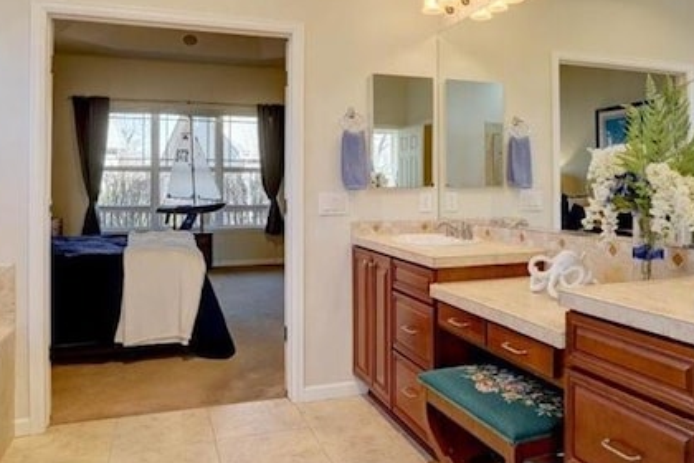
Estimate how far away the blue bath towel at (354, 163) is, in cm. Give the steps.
Opposite edges: (353, 130), (356, 190)
True span ≈ 33.8 cm
Span in pixels = √((356 - 353)² + (190 - 130)²) = 60 px
Focal length ≈ 580 px
Depth = focal length × true span / span in pixels = 580 × 33.8 / 60 = 326.7 cm
